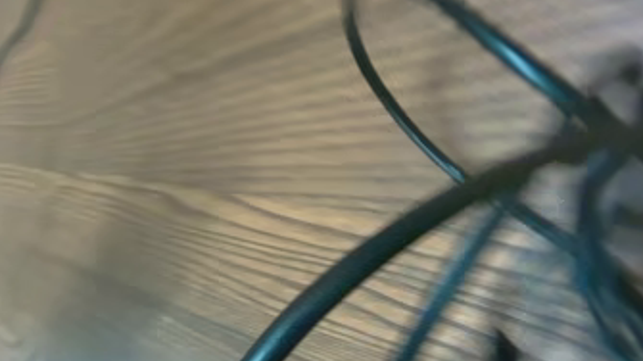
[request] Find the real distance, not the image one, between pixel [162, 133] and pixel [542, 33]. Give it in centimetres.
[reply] 24.6 cm
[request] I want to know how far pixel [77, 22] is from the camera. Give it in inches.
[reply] 20.0 in
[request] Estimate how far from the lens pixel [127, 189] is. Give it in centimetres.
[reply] 42.6 cm
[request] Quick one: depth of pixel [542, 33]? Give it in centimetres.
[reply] 23.9 cm
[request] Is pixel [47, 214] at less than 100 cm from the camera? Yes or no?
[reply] Yes
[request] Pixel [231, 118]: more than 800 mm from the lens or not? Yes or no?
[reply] No
